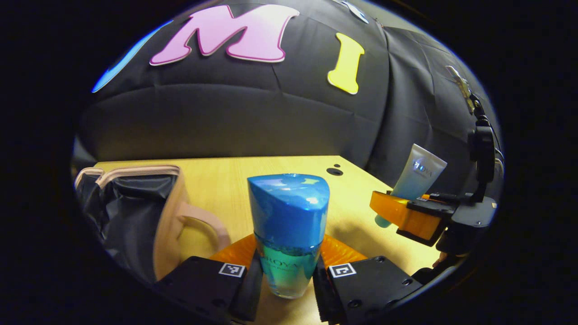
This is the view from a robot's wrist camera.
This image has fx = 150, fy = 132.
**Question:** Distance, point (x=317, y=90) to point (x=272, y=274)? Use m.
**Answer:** roughly 0.457 metres

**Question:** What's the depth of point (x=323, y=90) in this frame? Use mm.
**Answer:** roughly 377 millimetres

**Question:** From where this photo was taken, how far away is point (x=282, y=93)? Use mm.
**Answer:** roughly 342 millimetres

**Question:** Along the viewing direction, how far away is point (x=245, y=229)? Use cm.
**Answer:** roughly 19.6 centimetres

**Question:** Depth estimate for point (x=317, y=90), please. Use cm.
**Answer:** roughly 36.9 centimetres

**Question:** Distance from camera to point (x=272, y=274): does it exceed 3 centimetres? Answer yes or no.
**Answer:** yes

